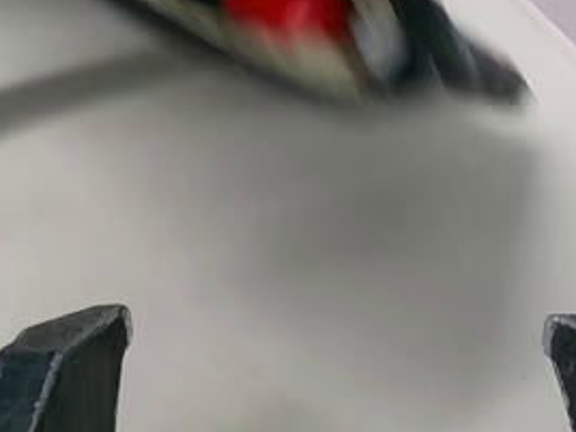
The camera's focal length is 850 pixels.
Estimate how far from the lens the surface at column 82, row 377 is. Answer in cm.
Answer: roughly 8.1 cm
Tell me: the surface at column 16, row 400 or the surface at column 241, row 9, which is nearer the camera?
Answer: the surface at column 16, row 400
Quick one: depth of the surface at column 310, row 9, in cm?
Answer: roughly 18.2 cm
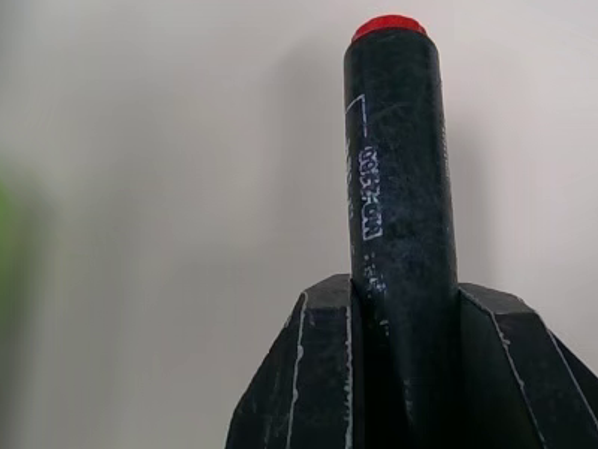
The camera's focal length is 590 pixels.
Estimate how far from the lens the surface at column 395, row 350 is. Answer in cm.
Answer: roughly 8.2 cm
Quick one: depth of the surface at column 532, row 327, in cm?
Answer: roughly 7.3 cm
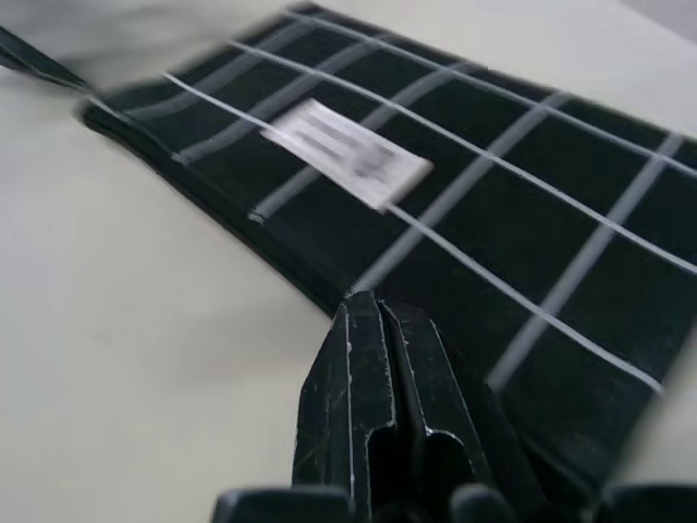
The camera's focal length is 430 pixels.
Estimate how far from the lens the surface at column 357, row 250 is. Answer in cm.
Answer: roughly 12.2 cm
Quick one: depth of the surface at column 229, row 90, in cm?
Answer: roughly 18.9 cm
